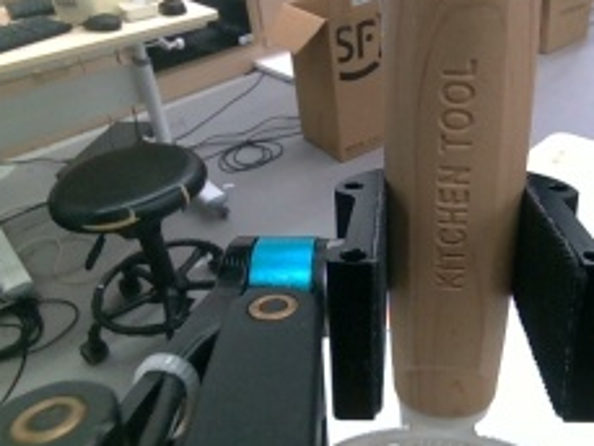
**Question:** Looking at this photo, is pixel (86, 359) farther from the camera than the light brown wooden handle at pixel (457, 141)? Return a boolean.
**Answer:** true

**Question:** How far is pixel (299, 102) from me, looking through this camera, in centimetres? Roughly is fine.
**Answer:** About 218 cm.

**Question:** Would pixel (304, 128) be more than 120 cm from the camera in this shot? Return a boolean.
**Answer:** true

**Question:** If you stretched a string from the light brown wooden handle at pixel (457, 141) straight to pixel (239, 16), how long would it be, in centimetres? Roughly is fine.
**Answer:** roughly 307 cm

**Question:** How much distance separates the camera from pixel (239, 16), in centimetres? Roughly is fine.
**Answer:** The camera is 294 cm from pixel (239, 16).

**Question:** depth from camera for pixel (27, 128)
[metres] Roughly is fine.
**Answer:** About 1.92 m from the camera.

